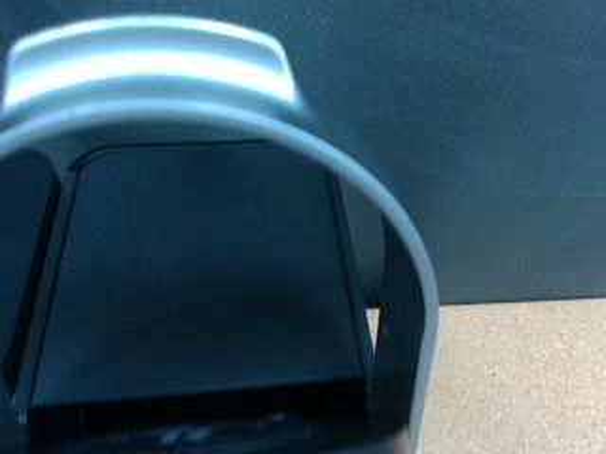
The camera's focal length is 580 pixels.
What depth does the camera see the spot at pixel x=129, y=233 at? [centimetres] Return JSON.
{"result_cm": 23.6}

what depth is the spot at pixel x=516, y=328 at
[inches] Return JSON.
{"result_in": 22.7}

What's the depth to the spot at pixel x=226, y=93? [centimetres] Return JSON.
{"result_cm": 10.6}

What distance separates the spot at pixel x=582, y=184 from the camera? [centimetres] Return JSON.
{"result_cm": 42.4}

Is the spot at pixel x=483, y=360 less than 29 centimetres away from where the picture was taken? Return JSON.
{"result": false}

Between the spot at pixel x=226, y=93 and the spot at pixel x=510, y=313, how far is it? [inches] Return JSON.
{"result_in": 21.2}

